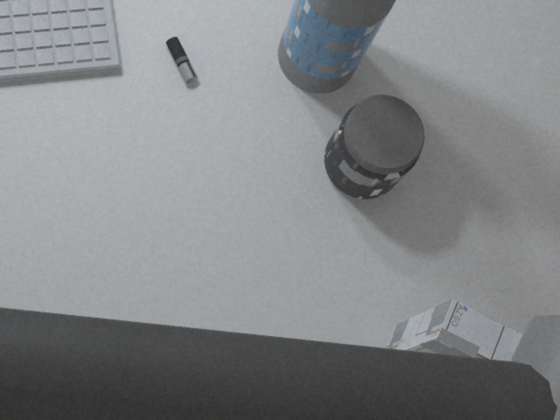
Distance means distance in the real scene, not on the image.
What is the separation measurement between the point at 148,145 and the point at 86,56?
0.365 feet

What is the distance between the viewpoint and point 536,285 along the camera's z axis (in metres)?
0.925

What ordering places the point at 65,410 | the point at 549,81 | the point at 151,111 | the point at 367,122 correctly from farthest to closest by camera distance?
the point at 549,81, the point at 151,111, the point at 367,122, the point at 65,410

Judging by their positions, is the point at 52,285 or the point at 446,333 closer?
the point at 446,333

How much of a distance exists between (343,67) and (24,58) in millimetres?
325

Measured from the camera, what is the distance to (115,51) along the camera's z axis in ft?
2.965

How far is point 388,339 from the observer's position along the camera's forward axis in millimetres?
884

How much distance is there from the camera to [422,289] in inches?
35.57

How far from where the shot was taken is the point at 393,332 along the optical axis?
88.0 cm

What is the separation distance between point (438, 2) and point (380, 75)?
120 mm

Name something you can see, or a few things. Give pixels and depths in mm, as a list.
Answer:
- jar [374, 146]: 831 mm

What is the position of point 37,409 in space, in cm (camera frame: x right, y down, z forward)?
(-9.9, 8.1, 35.4)

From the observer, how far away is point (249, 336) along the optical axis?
398mm

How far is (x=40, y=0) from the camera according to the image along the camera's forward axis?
0.902 m

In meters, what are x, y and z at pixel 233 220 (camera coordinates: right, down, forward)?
(-0.048, 0.011, 0.891)

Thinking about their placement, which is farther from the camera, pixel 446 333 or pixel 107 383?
pixel 446 333

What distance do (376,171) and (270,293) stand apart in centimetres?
16.5

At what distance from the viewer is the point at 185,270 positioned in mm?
870
